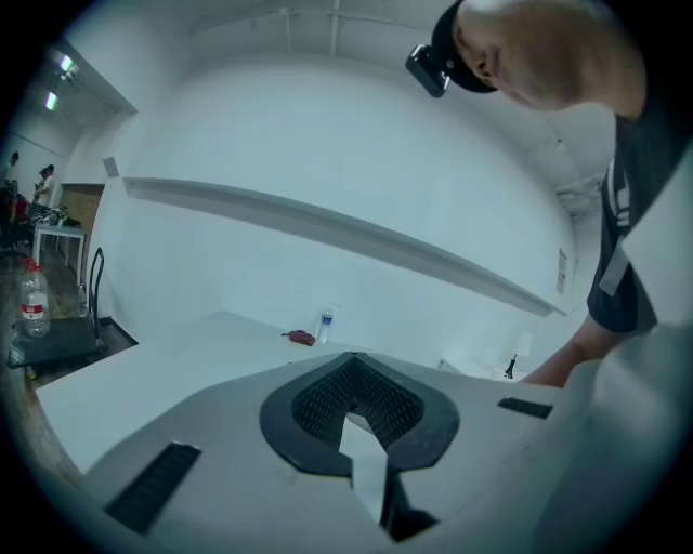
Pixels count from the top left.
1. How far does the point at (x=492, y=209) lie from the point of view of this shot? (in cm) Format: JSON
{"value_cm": 81.0}
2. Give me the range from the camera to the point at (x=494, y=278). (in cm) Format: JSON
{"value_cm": 89.6}
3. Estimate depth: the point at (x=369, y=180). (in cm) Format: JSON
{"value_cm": 71.4}
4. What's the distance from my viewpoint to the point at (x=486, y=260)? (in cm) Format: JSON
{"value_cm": 81.2}
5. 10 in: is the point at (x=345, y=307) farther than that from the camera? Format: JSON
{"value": true}
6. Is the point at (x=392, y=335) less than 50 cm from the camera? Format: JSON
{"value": false}
